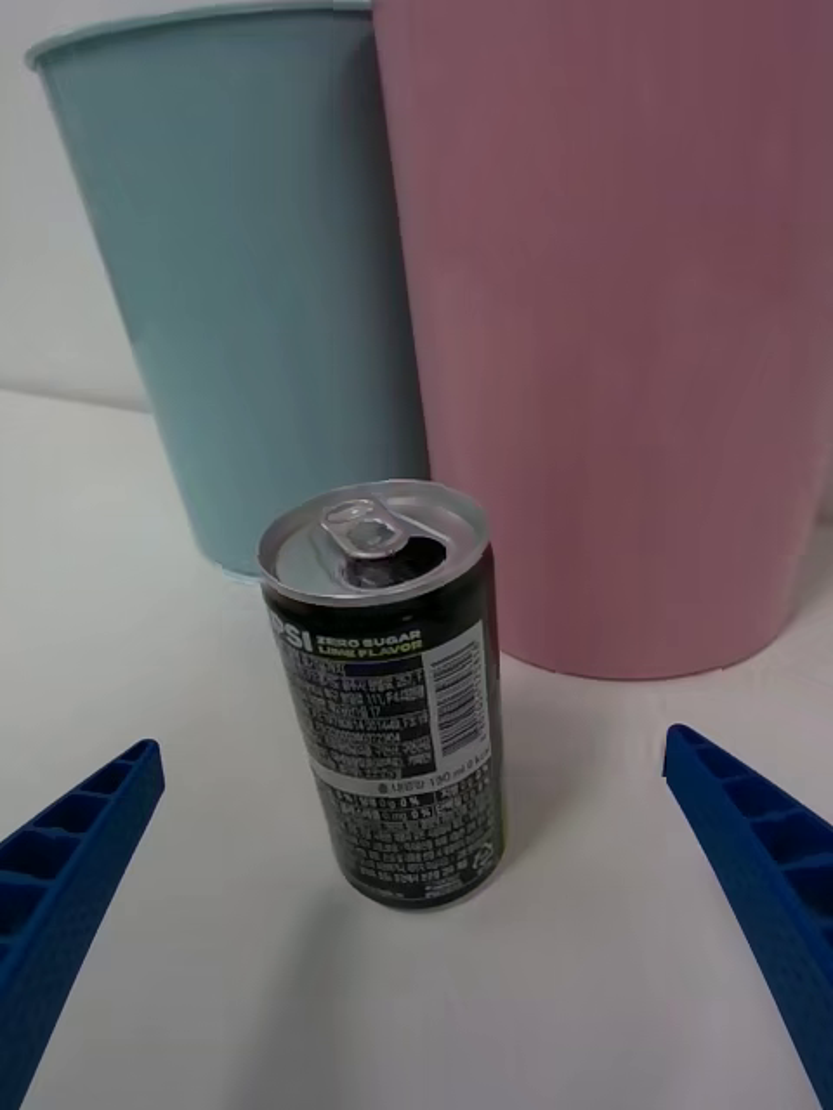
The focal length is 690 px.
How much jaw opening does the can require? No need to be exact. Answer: 5cm
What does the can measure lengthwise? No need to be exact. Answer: 11cm
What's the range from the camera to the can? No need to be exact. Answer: 14cm
